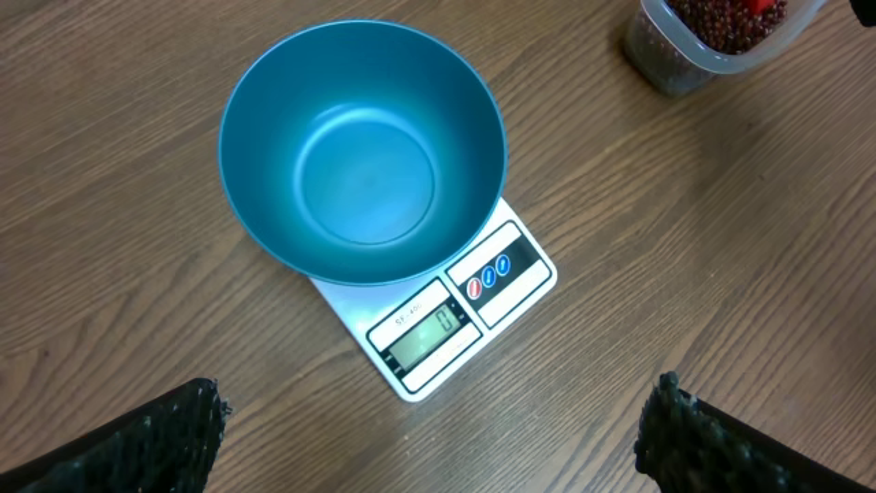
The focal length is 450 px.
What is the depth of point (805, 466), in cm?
6.1
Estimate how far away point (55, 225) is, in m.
0.325
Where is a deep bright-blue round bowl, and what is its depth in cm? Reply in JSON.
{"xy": [363, 145], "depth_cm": 32.7}
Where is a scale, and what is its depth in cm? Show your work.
Position in the image: (420, 322)
Edge pixels: (360, 345), (522, 225)
Span in the image = √((522 - 360)² + (345 - 225)²) = 202 px
Physical span ≈ 15.1 cm
Distance = focal length · physical span / span in the image = 450 · 15.1 / 202 = 33.6 cm
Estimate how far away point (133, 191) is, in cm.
33.7
